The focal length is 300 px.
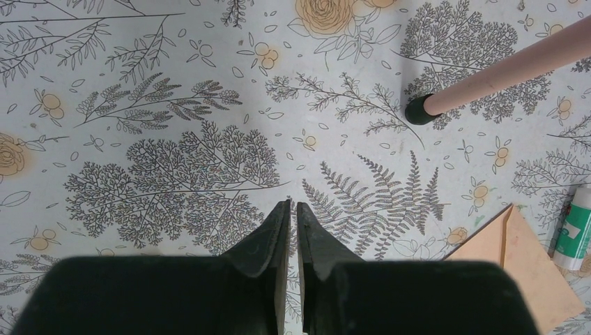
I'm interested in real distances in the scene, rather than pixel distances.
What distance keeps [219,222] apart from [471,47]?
23.1 cm

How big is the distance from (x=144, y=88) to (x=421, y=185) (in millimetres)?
220

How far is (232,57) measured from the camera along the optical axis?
201 millimetres

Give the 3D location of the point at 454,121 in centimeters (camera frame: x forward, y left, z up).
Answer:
(23.4, -12.3, 3.9)

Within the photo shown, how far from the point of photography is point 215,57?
20.0 cm

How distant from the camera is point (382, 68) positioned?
215mm

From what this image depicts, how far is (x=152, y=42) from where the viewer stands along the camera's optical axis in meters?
0.192

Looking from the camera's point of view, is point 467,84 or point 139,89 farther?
point 139,89

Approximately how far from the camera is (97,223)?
0.727 ft

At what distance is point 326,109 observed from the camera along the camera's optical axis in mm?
219

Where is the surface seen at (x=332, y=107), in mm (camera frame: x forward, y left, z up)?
(219, -26, 46)

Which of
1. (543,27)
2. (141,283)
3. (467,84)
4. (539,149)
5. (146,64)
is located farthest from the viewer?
(539,149)

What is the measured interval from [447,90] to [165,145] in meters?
0.188

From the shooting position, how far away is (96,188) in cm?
21.4

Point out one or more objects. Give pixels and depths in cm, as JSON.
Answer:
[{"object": "envelope", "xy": [516, 262], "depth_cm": 27.5}]

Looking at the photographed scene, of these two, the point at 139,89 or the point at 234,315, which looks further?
the point at 139,89

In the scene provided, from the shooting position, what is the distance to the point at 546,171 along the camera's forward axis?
25.8 cm

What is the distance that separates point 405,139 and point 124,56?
0.207m
